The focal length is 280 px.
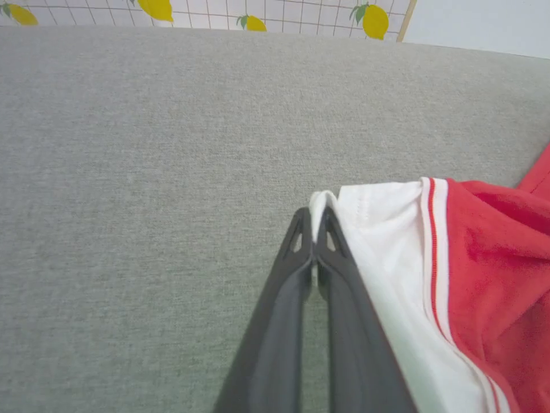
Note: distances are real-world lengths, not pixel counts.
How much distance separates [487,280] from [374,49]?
279 mm

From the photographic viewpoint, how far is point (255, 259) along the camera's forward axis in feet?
0.500

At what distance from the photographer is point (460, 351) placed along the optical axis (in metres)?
0.121

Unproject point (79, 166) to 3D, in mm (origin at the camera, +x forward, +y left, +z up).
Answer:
(182, 121, 25)

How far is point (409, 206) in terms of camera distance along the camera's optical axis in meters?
0.164

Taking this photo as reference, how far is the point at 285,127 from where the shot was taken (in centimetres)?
20.8

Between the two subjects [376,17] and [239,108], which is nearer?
[239,108]

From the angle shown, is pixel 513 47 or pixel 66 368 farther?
pixel 513 47

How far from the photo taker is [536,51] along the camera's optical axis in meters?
0.970

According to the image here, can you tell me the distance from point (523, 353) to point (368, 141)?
0.156 m

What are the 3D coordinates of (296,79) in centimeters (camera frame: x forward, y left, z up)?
(24.9, -2.0, 11.7)

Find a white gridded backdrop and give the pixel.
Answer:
(196, 14)

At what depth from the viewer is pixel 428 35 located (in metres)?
0.939

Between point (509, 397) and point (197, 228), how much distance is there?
0.555 ft

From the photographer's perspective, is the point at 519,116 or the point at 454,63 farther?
the point at 454,63

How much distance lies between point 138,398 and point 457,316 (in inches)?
5.95

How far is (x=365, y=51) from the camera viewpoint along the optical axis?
297mm

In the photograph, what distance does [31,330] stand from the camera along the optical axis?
13.3 centimetres
